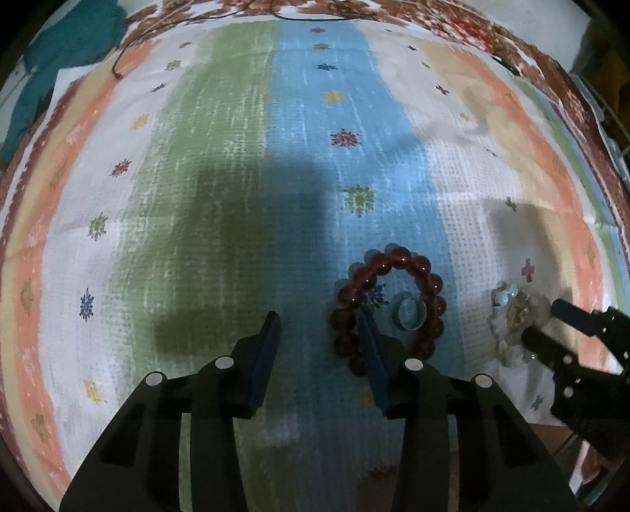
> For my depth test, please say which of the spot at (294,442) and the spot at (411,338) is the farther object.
the spot at (411,338)
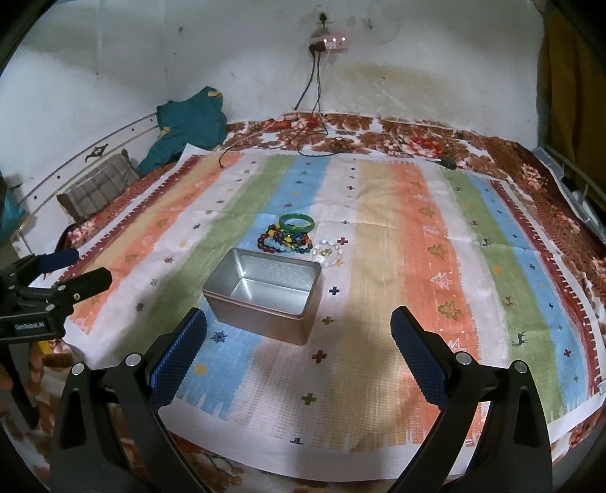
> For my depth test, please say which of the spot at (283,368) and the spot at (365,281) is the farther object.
the spot at (365,281)
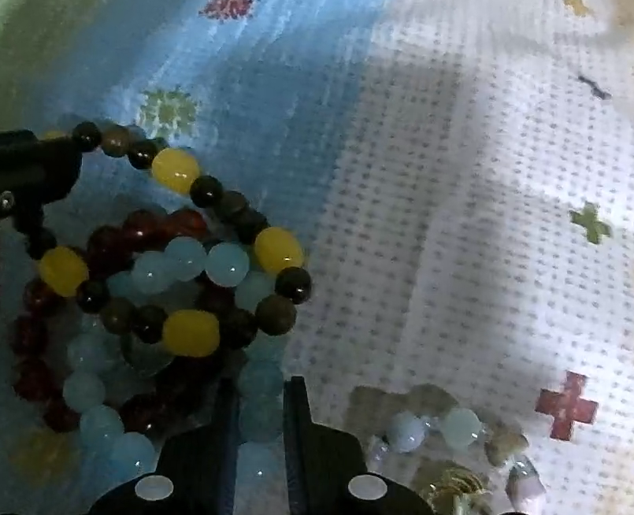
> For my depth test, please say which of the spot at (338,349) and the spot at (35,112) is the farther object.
the spot at (35,112)
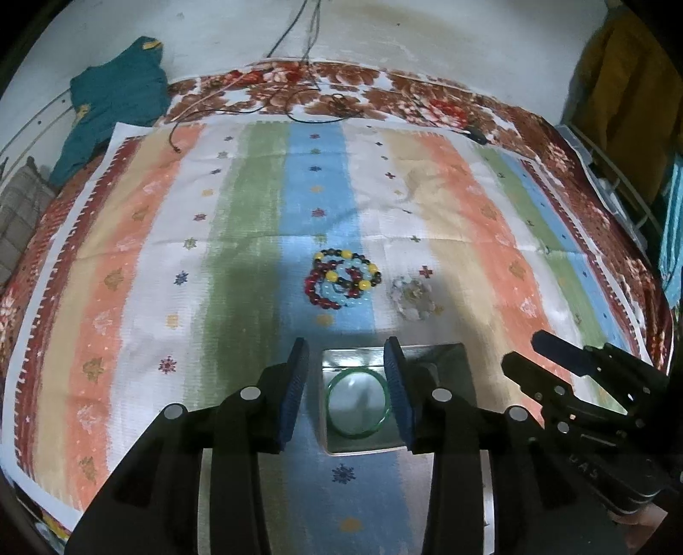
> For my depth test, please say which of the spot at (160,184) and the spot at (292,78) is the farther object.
the spot at (292,78)
